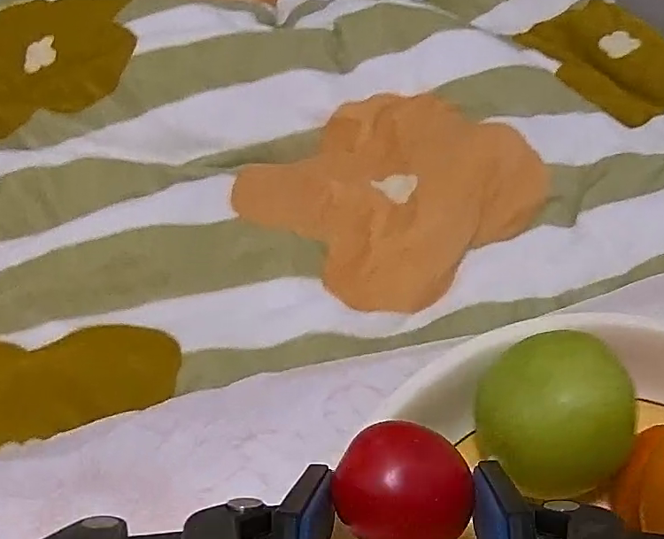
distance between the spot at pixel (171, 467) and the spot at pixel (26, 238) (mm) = 420
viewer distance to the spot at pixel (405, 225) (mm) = 553
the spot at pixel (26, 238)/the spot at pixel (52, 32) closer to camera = spot at pixel (26, 238)
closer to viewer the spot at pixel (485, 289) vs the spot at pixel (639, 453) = spot at pixel (639, 453)
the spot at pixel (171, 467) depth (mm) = 231
